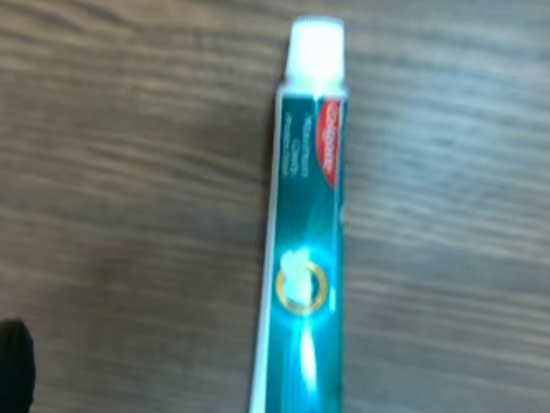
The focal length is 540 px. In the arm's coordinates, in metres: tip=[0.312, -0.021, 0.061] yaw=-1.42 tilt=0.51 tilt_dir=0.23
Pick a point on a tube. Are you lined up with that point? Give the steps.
Tube: pixel (295, 385)
Going straight down, the gripper lands at: (306, 290)
Offset right in the image ≈ -0.002 m
Offset up in the image ≈ -0.027 m
Image right, in the arm's axes = (cos(yaw), sin(yaw)) = (cos(-1.42), sin(-1.42)) = (0.150, -0.989)
Image up, in the arm's axes = (-sin(yaw), cos(yaw)) = (0.989, 0.150)
Move = offset right × image right + offset up × image up = -0.002 × (0.150, -0.989) + (-0.027) × (0.989, 0.150) = (-0.027, -0.002) m
New position = tip + move = (0.312, -0.021) + (-0.027, -0.002) = (0.285, -0.023) m
Distance to move = √((-0.027)² + (-0.002)²) = 0.027 m
Lined up (within 0.02 m)? 0.027 ≥ 0.02, so no
